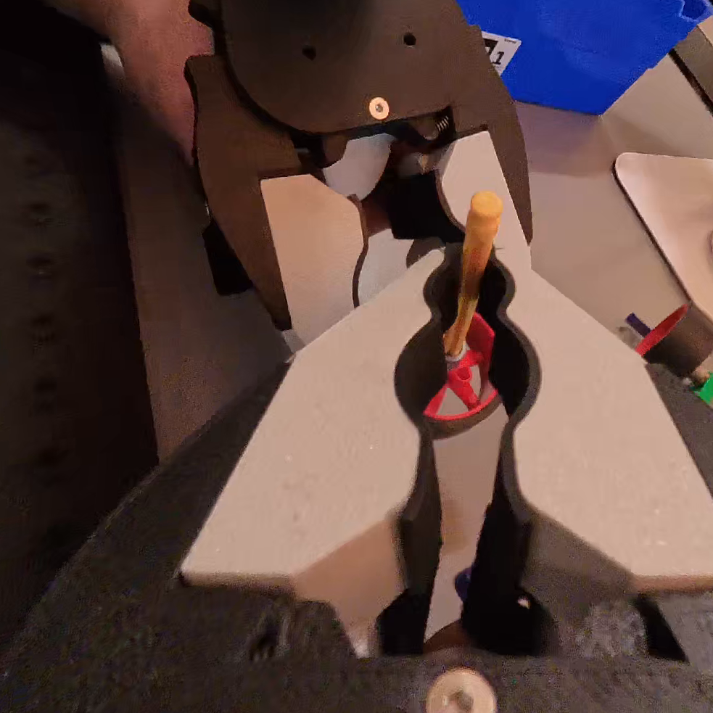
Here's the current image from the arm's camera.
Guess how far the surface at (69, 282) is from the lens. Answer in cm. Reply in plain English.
In this image, the depth of the surface at (69, 282) is roughly 20.7 cm.
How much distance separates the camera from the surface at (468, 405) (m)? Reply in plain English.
The camera is separated from the surface at (468, 405) by 0.176 m.
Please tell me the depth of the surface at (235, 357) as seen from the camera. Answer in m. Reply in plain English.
The camera sees the surface at (235, 357) at a depth of 0.231 m.
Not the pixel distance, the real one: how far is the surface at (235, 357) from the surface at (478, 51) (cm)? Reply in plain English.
The surface at (235, 357) and the surface at (478, 51) are 13.8 cm apart.
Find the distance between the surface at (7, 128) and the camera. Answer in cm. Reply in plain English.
The z-distance from the camera to the surface at (7, 128) is 22.4 cm.
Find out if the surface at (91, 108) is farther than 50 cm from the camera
No.
